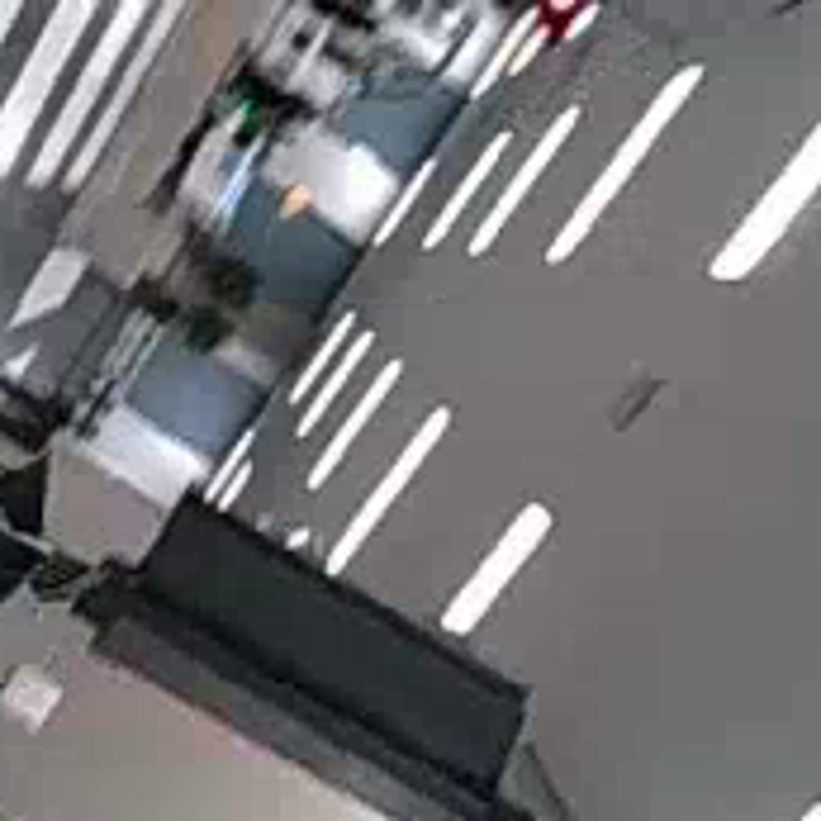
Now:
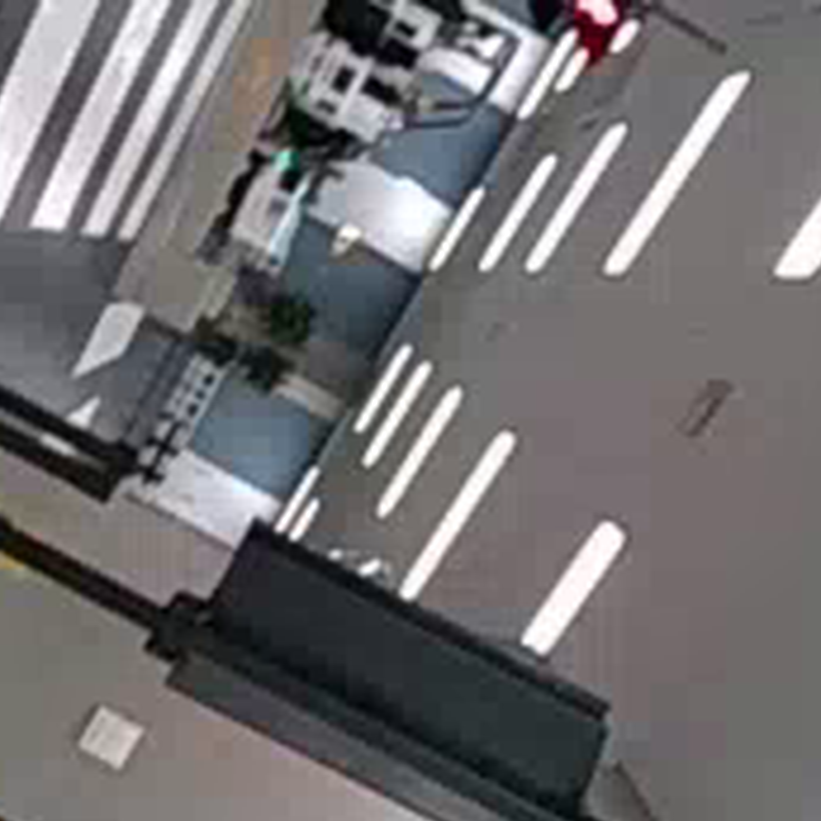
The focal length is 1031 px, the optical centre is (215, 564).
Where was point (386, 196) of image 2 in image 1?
[337, 165]
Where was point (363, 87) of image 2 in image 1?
[321, 50]
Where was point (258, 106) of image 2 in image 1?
[213, 64]
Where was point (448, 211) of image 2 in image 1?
[397, 184]
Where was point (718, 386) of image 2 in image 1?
[649, 382]
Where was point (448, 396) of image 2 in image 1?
[387, 368]
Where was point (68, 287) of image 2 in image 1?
[8, 234]
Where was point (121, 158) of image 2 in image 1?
[68, 108]
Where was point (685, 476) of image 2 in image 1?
[612, 466]
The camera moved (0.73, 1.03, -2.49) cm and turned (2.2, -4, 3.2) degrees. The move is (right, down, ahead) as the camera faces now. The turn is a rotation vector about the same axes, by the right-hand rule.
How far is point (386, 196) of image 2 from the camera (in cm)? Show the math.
Same point in image 1: (337, 165)
Lens distortion: small
Corrected for the turn = (337, 165) rotated by (-2.2, 4, -3.2) degrees = (387, 198)
Disparity in y = 198 - 196 = 2 px, too small to triangulate
Estimated depth ≈ 1191.5 cm
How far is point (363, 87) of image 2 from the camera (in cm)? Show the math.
Same point in image 1: (321, 50)
Lens distortion: small
Corrected for the turn = (321, 50) rotated by (-2.2, 4, -3.2) degrees = (364, 87)
Disparity in x = 364 - 363 = 1 px, too small to triangulate
Estimated depth ≈ 910.0 cm
